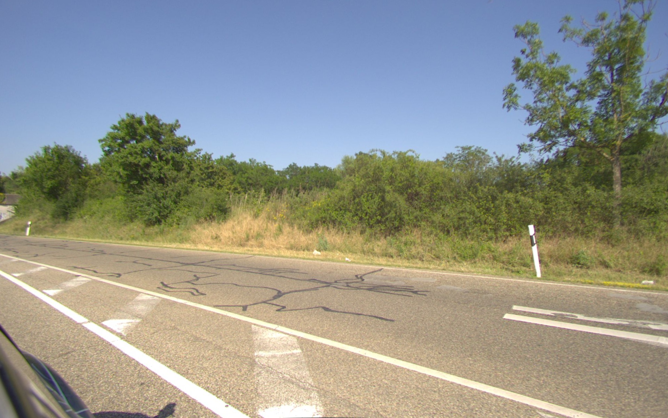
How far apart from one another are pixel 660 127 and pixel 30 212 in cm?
4963

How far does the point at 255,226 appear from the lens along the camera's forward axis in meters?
17.6

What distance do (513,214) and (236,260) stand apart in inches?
361

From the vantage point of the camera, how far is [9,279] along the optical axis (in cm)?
828

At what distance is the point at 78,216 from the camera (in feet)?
99.5

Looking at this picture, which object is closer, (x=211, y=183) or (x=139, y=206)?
(x=139, y=206)

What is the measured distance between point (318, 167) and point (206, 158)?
1665 cm

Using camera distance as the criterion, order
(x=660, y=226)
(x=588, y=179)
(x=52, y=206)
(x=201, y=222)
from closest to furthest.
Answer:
(x=660, y=226) < (x=588, y=179) < (x=201, y=222) < (x=52, y=206)

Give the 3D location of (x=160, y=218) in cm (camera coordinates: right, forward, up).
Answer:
(-1096, 2256, -67)

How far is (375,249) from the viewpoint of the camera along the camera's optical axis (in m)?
12.2

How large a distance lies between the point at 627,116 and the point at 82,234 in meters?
32.9

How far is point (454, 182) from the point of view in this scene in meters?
13.4

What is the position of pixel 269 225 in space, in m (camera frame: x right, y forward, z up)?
(-2.98, 17.33, -0.88)

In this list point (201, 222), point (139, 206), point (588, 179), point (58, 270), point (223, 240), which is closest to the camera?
point (58, 270)

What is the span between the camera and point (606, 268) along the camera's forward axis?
8.57m

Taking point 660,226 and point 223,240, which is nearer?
point 660,226

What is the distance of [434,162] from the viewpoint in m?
14.6

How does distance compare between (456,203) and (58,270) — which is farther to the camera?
(456,203)

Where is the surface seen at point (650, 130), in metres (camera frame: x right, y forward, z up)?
(8.57, 9.26, 1.99)

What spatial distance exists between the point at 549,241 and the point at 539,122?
3818 millimetres

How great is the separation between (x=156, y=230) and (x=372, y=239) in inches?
602

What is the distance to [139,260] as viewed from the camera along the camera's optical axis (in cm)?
1159

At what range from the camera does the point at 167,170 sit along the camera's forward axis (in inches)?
931
